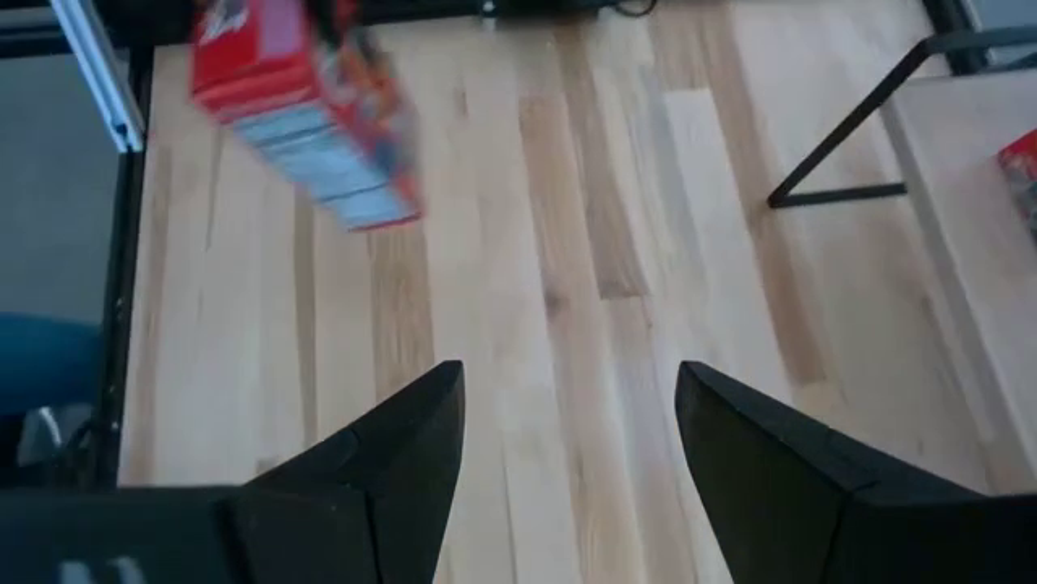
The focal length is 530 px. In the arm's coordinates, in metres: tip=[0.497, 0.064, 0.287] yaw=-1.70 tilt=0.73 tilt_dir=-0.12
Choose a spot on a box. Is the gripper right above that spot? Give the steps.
Box: pixel (294, 81)
Spot straight below the gripper: (543, 465)
Error right in the image ≈ -0.091 m
Error up in the image ≈ 0.112 m
Image right, in the arm's axes = (cos(yaw), sin(yaw)) = (cos(-1.70), sin(-1.70)) = (-0.129, -0.992)
Image up, in the arm's axes = (-sin(yaw), cos(yaw)) = (0.992, -0.129)
Move = error right × image right + error up × image up = -0.091 × (-0.129, -0.992) + 0.112 × (0.992, -0.129) = (0.123, 0.076) m
Target = tip + move = (0.497, 0.064) + (0.123, 0.076) = (0.620, 0.140) m
Distance to move = √(0.123² + 0.076²) = 0.145 m
Lined up (within 0.02 m)? 0.145 ≥ 0.02, so no
